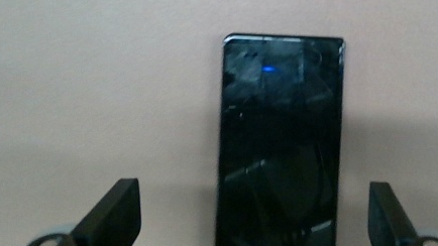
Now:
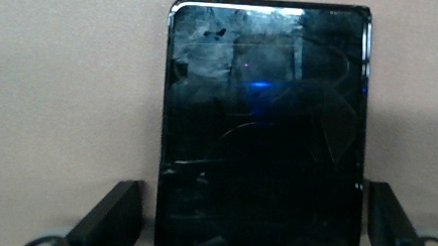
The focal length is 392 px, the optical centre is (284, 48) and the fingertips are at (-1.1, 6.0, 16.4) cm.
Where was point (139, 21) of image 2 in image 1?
[203, 47]
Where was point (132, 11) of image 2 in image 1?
[198, 41]
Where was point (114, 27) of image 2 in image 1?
[186, 52]
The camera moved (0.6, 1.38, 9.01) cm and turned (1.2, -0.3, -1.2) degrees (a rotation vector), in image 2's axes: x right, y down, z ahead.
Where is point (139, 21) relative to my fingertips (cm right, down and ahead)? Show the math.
Same point in image 1: (203, 47)
Lens distortion: small
Without the rotation = (203, 47) rotated by (-1.2, 0.3, 1.2) degrees = (205, 54)
Disparity in x = 205 - 139 = 66 px
Pixels from centre = 205 - 284 = -79 px
Depth = (focal length * move right - pixels from centre * move ahead) / disparity = (392 * 0.6 - (-79) * 9.01) / 66 = (235.2 - (-711.79)) / 66 = 946.99 / 66 = 14.3 cm
Right of the camera = (x - centre x) * depth / focal length = (139 - 284) * 14.3 / 392 = -5.3 cm
Down from the camera = (y - centre y) * depth / focal length = (21 - 48) * 14.3 / 392 = -1.0 cm
Offset = (right, down, depth) - fingertips = (-5.3, -1.0, 14.3) - (-1.1, 6.0, 16.4) = (-4.2, -7.0, -2.1) cm
Would closing now pinch that exact spot? no
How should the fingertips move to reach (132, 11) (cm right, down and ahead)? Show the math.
Same point in image 1: (198, 41)
Lens distortion: small
Without the rotation = (198, 41) rotated by (-1.2, 0.3, 1.2) degrees = (200, 47)
Disparity in x = 200 - 132 = 68 px
Pixels from centre = 200 - 284 = -84 px
Depth = (focal length * move right - pixels from centre * move ahead) / disparity = (392 * 0.6 - (-84) * 9.01) / 68 = (235.2 - (-756.84)) / 68 = 992.04 / 68 = 14.6 cm
Right of the camera = (x - centre x) * depth / focal length = (132 - 284) * 14.6 / 392 = -5.7 cm
Down from the camera = (y - centre y) * depth / focal length = (11 - 48) * 14.6 / 392 = -1.4 cm
Offset = (right, down, depth) - fingertips = (-5.7, -1.4, 14.6) - (-1.1, 6.0, 16.4) = (-4.6, -7.4, -1.8) cm
Would closing now pinch that exact spot? no
